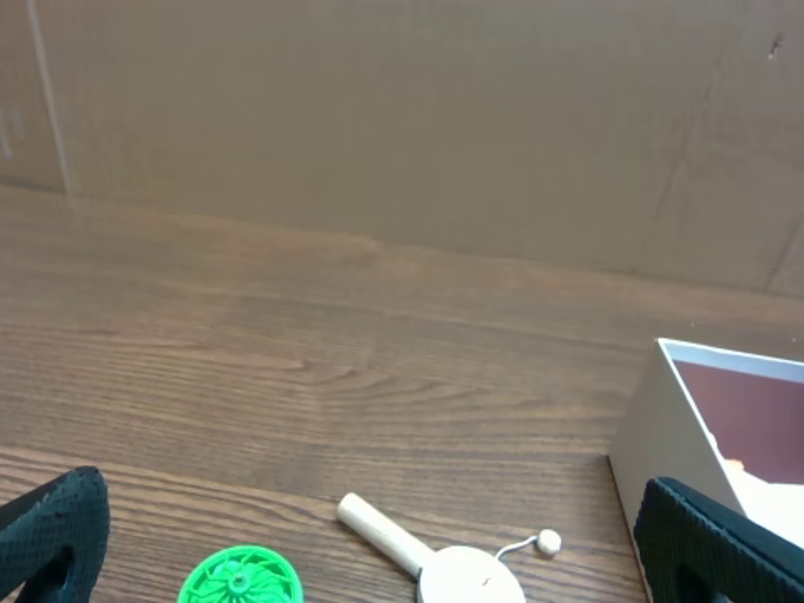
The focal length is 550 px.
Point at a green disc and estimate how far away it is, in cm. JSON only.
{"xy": [247, 575], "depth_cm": 23.3}
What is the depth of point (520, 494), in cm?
31.9
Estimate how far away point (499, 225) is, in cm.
59.8
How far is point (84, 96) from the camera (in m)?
0.577
